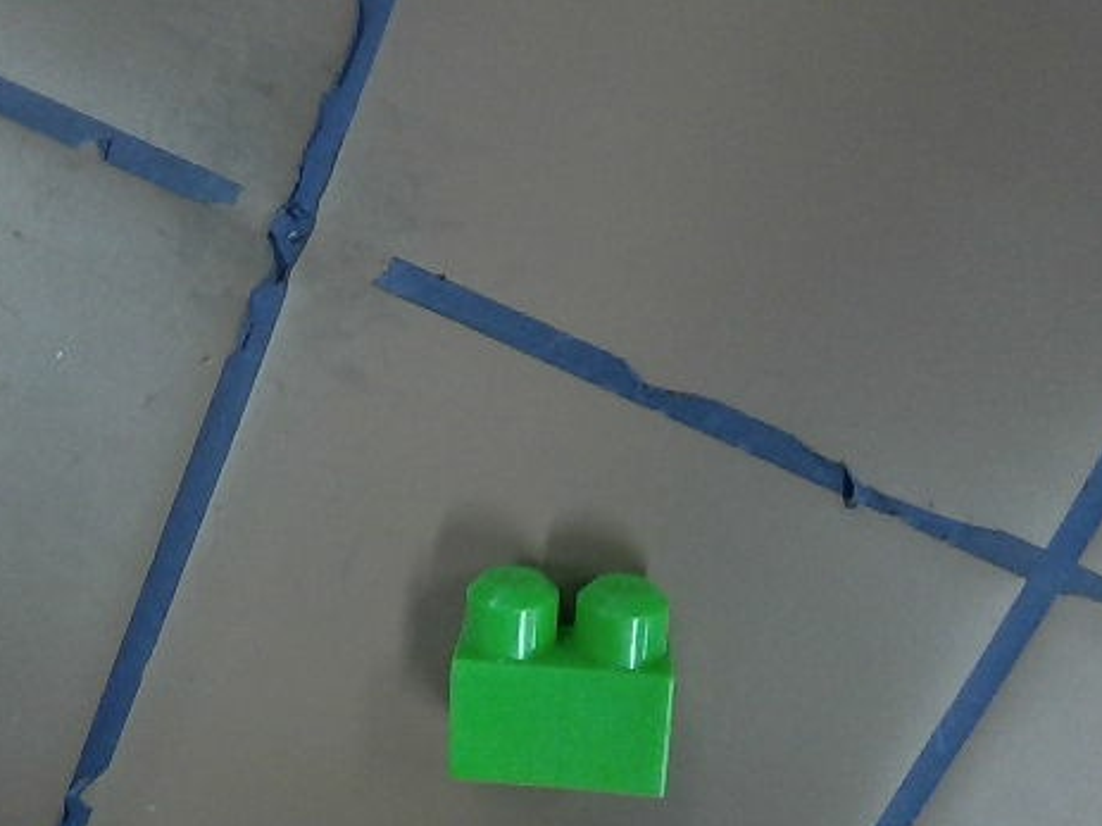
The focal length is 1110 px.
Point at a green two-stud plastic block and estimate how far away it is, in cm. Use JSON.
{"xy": [555, 705], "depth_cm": 30.8}
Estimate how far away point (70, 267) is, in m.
0.317
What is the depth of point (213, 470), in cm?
33.0
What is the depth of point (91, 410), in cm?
32.8
